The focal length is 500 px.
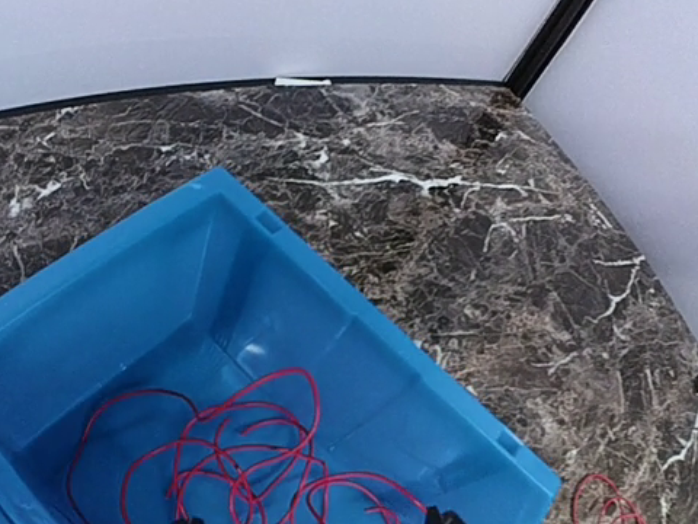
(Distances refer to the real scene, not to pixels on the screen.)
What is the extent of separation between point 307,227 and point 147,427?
0.18m

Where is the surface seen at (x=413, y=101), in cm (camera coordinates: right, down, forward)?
(7.3, -17.5, 52.6)

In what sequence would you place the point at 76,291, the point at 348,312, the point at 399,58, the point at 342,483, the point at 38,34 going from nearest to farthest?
the point at 76,291, the point at 348,312, the point at 342,483, the point at 38,34, the point at 399,58

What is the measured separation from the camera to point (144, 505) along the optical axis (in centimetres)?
21.4

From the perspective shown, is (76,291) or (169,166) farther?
(169,166)

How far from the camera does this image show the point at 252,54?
45.2 cm

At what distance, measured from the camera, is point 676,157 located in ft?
1.79

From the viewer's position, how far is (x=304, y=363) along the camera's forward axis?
0.23m

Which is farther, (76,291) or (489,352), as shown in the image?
(489,352)

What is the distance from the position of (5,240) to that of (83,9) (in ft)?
0.63

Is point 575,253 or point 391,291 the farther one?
point 575,253

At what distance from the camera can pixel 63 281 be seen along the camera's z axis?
155 millimetres

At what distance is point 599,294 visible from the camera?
45.7 centimetres

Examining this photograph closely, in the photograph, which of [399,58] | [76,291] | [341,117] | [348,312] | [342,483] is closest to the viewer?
[76,291]

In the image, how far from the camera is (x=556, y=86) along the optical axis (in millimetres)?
673

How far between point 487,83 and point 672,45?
0.27 meters

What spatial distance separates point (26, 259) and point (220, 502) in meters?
0.19

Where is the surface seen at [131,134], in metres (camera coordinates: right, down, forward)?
(-0.167, -0.100, 0.354)

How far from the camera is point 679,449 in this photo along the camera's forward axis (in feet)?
1.26

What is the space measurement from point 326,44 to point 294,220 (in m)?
0.23

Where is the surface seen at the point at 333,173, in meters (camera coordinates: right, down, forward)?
(-0.012, -0.072, 0.408)

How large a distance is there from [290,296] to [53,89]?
315 mm

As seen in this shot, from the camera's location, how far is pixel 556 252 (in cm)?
46.6
